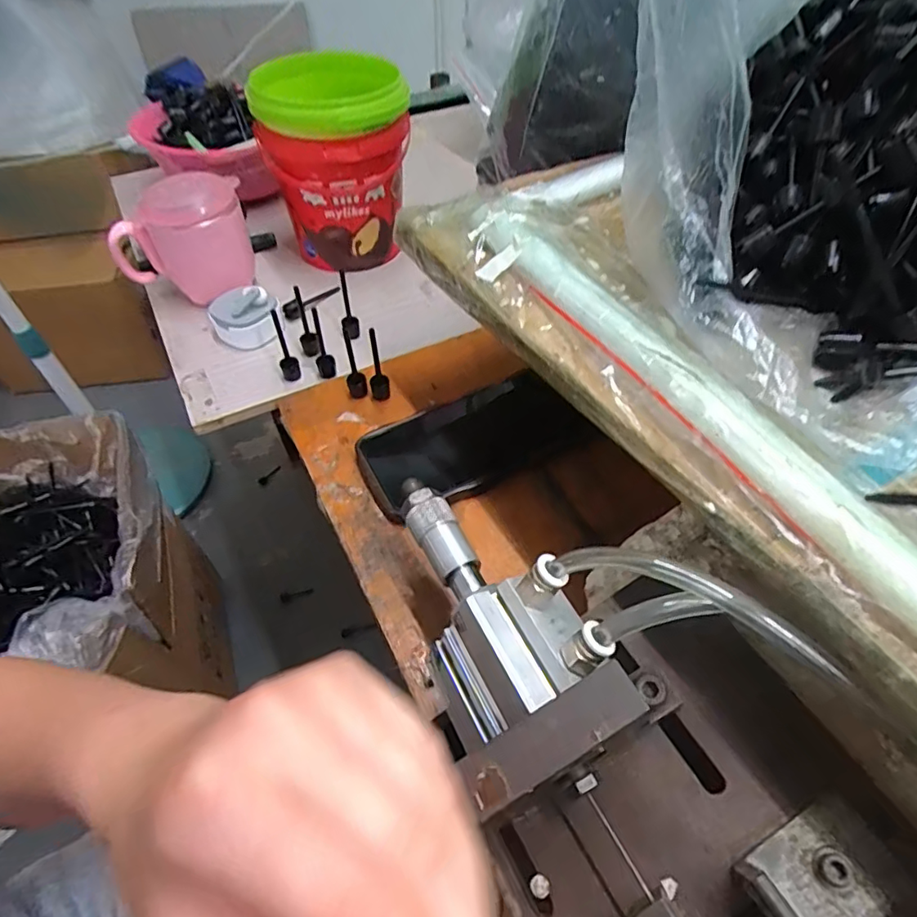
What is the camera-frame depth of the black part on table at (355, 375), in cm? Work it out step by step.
Edge pixels: (342, 331), (363, 398)
Physical span across the view ≈ 5.4 cm
Span in pixels = √((363 − 342)² + (398 − 331)²) = 70 px
Focal length ≈ 560 px
Distance from the camera = focal length × physical span ÷ span in pixels = 560 × 5.4 ÷ 70 = 43.2 cm
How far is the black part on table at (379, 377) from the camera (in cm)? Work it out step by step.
Edge pixels: (374, 328), (381, 402)
Physical span across the view ≈ 5.6 cm
Span in pixels = √((381 − 374)² + (402 − 328)²) = 74 px
Distance from the camera = focal length × physical span ÷ span in pixels = 560 × 5.6 ÷ 74 = 42.4 cm
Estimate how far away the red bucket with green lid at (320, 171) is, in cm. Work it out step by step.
Edge pixels: (327, 50), (327, 271)
Physical span across the view ≈ 21.2 cm
Span in pixels = 271 − 50 = 221 px
Distance from the camera = focal length × physical span ÷ span in pixels = 560 × 21.2 ÷ 221 = 53.7 cm
